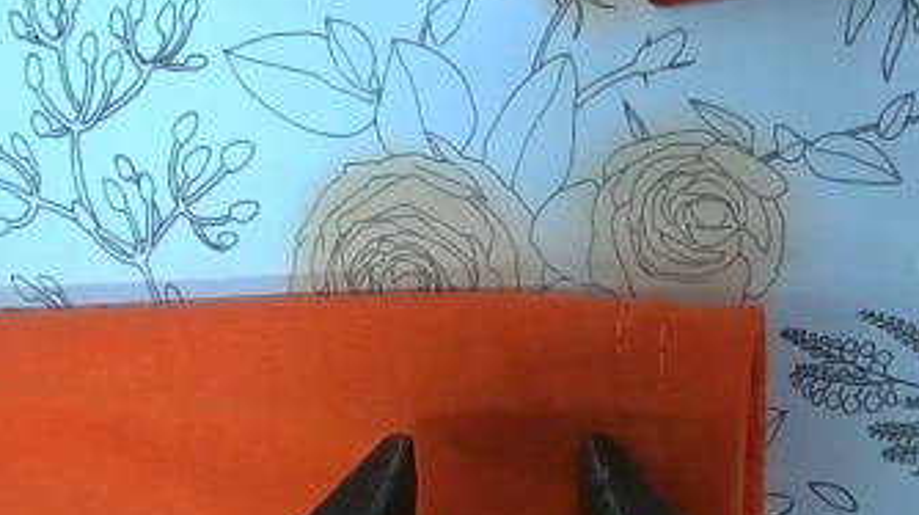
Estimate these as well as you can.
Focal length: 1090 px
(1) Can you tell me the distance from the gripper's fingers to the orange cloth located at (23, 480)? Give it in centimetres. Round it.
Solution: The gap is 9 centimetres.
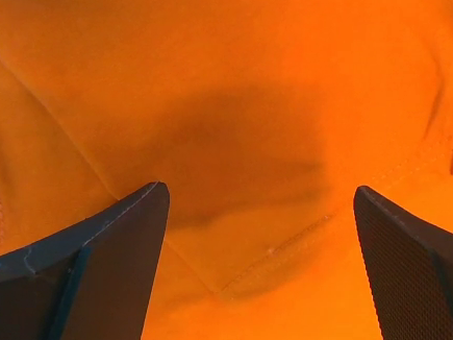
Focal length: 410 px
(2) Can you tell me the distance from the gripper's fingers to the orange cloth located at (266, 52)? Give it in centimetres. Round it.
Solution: The gap is 5 centimetres.
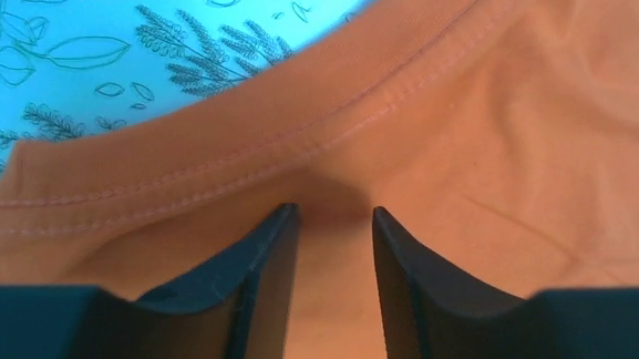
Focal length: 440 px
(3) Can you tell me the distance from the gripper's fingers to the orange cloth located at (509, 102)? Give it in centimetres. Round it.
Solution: The gap is 8 centimetres.
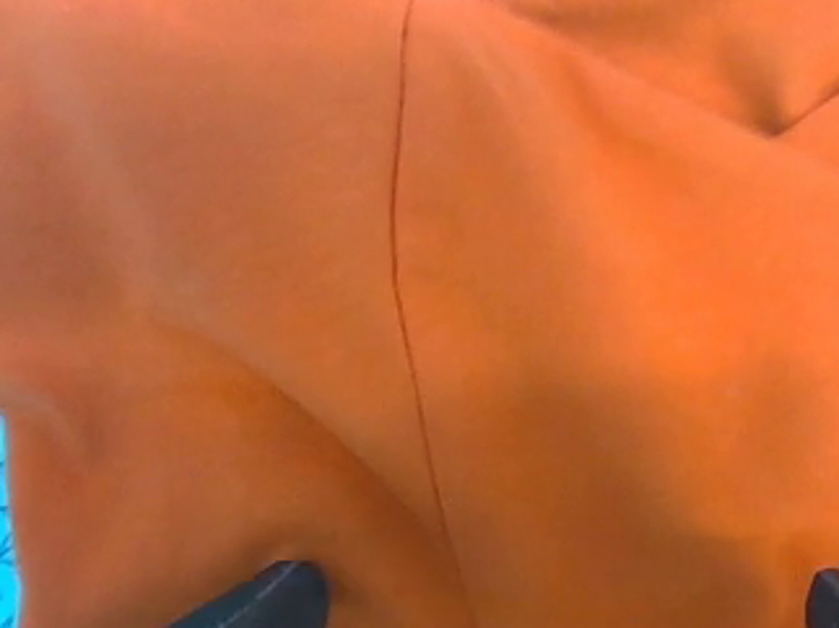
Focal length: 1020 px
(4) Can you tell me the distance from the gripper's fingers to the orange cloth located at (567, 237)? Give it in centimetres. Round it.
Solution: The gap is 5 centimetres.
